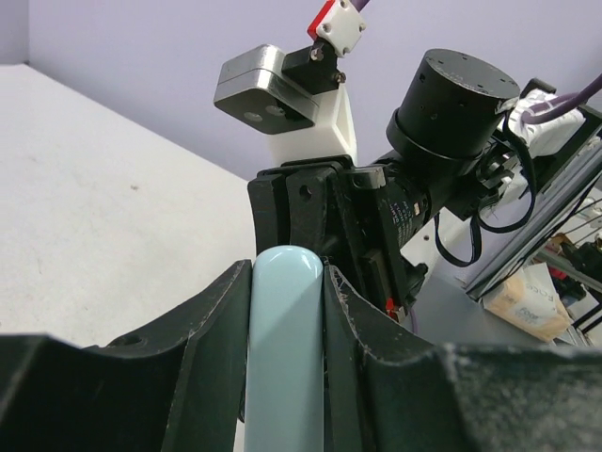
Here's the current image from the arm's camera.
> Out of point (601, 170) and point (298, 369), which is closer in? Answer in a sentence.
In this photo, of point (601, 170) and point (298, 369), the one closer to the camera is point (298, 369).
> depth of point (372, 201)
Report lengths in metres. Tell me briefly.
The image puts point (372, 201) at a depth of 0.180 meters.
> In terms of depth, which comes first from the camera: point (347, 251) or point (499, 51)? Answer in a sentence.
Of point (499, 51) and point (347, 251), the one nearer the lens is point (347, 251).
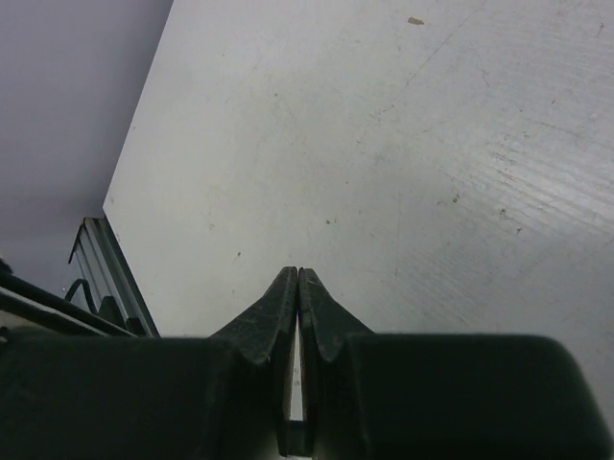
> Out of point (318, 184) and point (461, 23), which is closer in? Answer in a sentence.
In this photo, of point (318, 184) and point (461, 23), the one closer to the camera is point (461, 23).
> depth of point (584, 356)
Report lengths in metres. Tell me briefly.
The image puts point (584, 356) at a depth of 0.147 meters.
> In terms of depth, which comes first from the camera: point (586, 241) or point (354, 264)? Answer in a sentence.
Of point (354, 264) and point (586, 241), the one nearer the lens is point (586, 241).
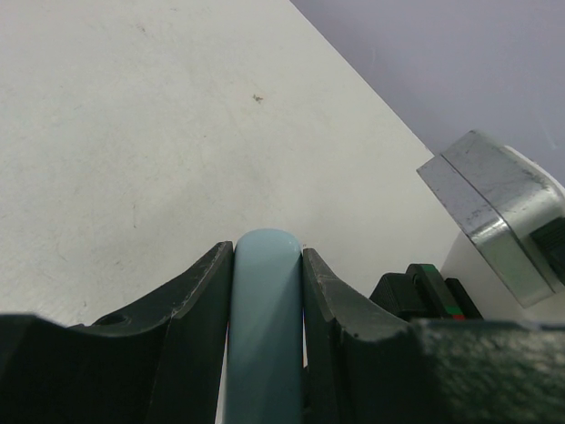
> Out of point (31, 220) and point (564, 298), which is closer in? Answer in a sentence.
In this photo, of point (31, 220) and point (564, 298), the one closer to the camera is point (564, 298).
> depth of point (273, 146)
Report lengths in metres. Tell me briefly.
The image puts point (273, 146) at a depth of 0.401 meters.
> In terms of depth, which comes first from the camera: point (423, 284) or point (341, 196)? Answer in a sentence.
Of point (341, 196) and point (423, 284), the one nearer the lens is point (423, 284).
